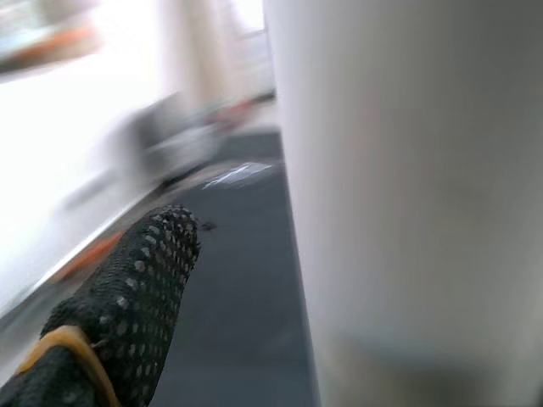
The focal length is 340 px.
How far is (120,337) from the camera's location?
60mm

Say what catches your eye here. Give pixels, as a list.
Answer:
- white leg (406, 186)

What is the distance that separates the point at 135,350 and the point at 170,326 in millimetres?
12

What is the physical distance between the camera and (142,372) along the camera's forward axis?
0.209ft

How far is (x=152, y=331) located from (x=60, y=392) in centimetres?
1.7

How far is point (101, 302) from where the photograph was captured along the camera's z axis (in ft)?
0.20

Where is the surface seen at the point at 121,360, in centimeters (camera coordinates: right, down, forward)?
(-2.6, 2.8, 6.0)

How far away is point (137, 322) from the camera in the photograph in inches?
2.49

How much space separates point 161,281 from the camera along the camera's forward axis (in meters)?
0.07

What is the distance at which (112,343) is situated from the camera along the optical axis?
2.32 inches

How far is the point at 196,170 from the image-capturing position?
0.69m

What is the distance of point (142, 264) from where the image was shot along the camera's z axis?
6.9 centimetres

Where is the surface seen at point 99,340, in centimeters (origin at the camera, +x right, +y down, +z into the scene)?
(-2.9, 2.4, 5.8)
